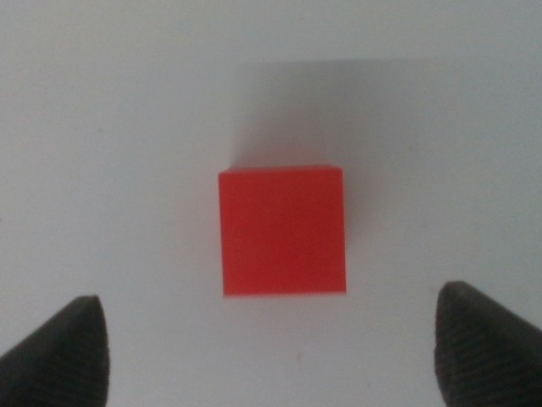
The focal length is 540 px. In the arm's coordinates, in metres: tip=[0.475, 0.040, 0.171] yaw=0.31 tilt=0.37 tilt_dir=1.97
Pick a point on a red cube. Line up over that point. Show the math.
Red cube: pixel (282, 230)
Going straight down, the gripper lands at: (281, 264)
Error right in the picture ≈ 0.000 m
Error up in the picture ≈ 0.014 m
Picture right, in the arm's axes = (cos(yaw), sin(yaw)) = (cos(0.31), sin(0.31)) = (0.952, 0.305)
Picture up, in the arm's axes = (-sin(yaw), cos(yaw)) = (-0.305, 0.952)
Move = error right × picture right + error up × picture up = 0.000 × (0.952, 0.305) + 0.014 × (-0.305, 0.952) = (-0.004, 0.013) m
Goal = tip + move = (0.475, 0.040) + (-0.004, 0.013) = (0.471, 0.053) m
Distance to move = √((-0.004)² + 0.013²) = 0.014 m
Lined up before the move (within 0.02 m)? 0.014 < 0.02, so yes
